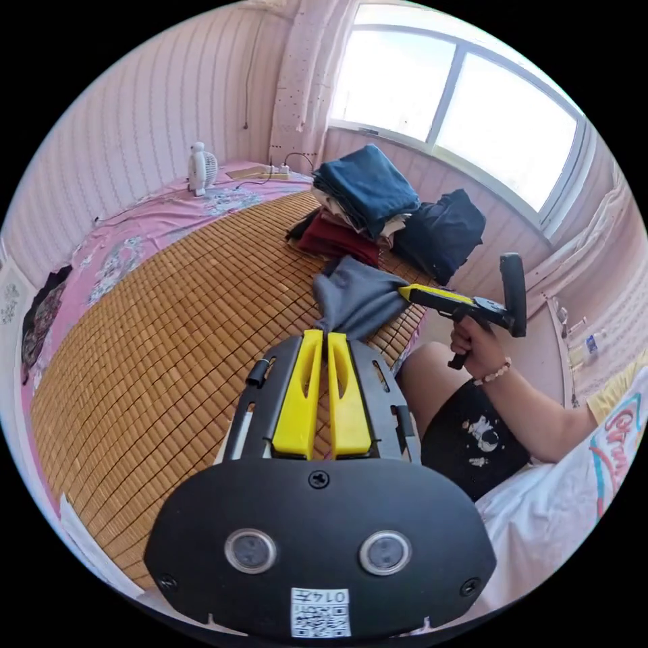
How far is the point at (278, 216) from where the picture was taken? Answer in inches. 32.6in
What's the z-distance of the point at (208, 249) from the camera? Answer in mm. 643mm
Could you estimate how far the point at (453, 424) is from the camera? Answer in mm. 341mm
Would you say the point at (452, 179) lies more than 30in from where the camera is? yes
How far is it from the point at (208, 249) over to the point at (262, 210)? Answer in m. 0.392m
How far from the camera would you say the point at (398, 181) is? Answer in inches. 22.4in
